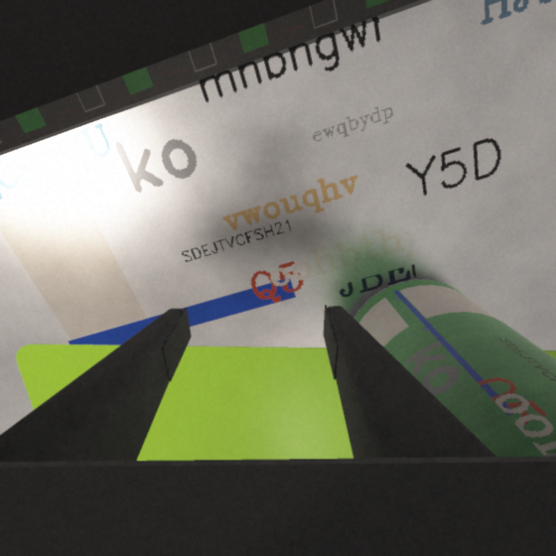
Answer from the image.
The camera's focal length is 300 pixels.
Which of the can near (470, 363) or the surface at (267, 136) is the shorter distance from the camera? Tell me briefly.
=> Pretty sure it's the can near (470, 363).
what's the gap in depth from the surface at (238, 293) to the surface at (292, 391)
Tell me briefly.
=> Looks like 2.5 cm.
For this photo, is the surface at (300, 82) or the surface at (7, 73) closer to the camera? Tell me briefly.
=> That's the surface at (300, 82).
How much is the distance from the can near (470, 363) to the surface at (292, 391)? Tell me briefly.
=> It's about 11.8 cm.
Find the distance between the surface at (36, 70) and the surface at (324, 110). Tell me briefly.
=> It's about 68.0 cm.
Quick one: depth of the surface at (324, 110)? Tell me briefly.
=> Looks like 13.7 cm.
